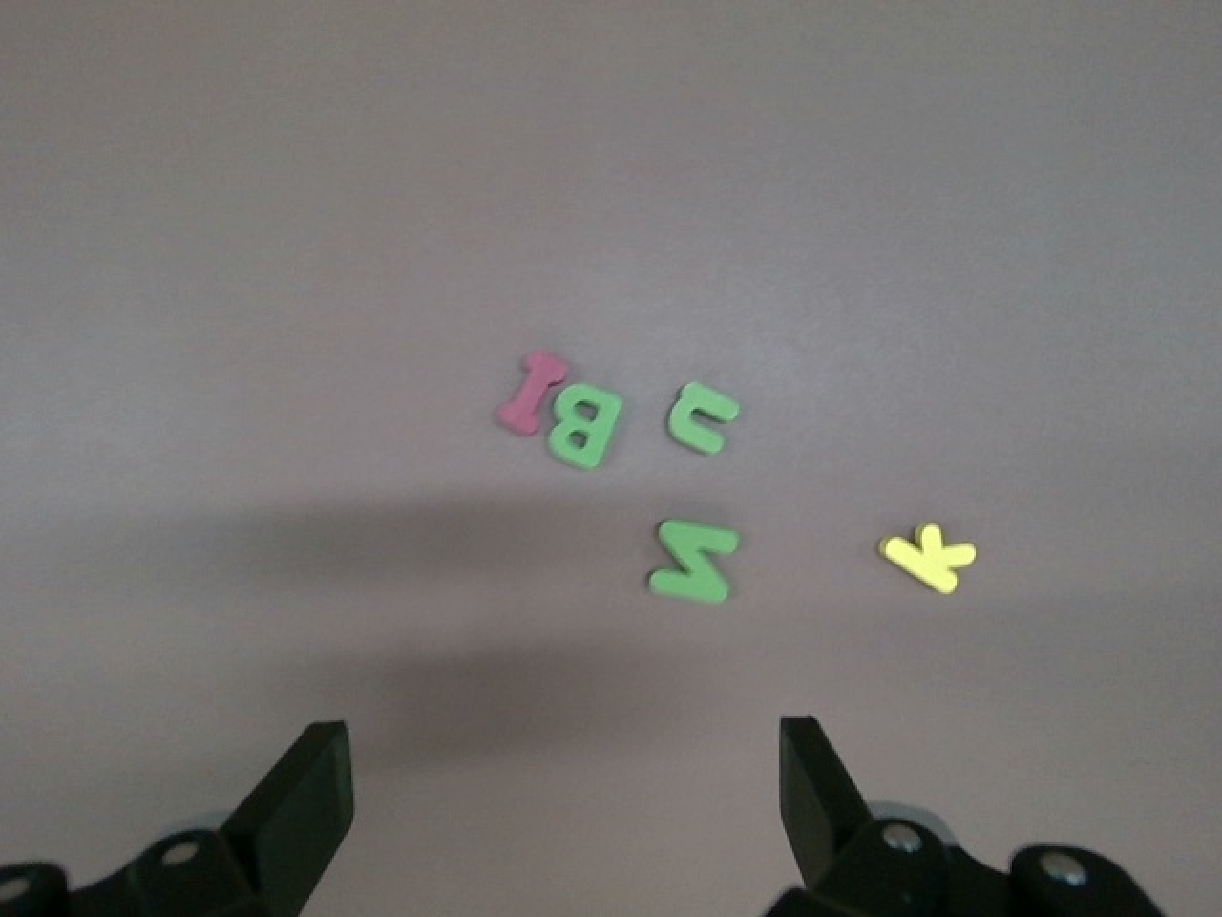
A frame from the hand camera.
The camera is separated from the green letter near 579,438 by 30cm.
